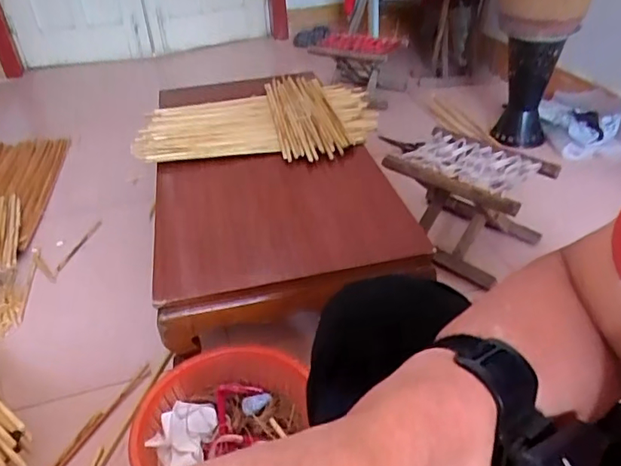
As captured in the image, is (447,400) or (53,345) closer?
(447,400)

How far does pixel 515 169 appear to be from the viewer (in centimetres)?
104.2

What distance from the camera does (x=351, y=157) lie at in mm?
1116

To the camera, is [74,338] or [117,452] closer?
[117,452]

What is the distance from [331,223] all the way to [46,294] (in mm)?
615

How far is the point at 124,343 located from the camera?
3.726 ft

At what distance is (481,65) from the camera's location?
2.01 m

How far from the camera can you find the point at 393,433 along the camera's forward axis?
0.21m

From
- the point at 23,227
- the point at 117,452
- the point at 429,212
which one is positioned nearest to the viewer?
the point at 117,452

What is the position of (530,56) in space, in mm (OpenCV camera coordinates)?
(586, -470, 1410)

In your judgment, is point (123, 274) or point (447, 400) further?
point (123, 274)

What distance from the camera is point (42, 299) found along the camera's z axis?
1092mm

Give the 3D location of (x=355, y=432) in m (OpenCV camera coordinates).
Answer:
(0.018, 0.079, 0.210)

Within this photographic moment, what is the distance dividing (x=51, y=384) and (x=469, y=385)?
1000 millimetres

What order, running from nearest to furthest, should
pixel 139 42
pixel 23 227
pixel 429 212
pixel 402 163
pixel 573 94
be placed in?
1. pixel 402 163
2. pixel 429 212
3. pixel 23 227
4. pixel 573 94
5. pixel 139 42

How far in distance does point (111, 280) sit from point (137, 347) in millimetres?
167

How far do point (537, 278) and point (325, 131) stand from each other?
88.7 centimetres

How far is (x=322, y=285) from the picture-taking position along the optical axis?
2.642 ft

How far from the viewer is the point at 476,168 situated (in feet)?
3.45

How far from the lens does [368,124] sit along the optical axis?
4.115ft

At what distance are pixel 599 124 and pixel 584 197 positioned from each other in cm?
23.8

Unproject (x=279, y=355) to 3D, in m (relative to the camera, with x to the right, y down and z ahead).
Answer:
(-0.047, 0.189, 0.816)

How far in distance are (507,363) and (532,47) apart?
134.6 cm
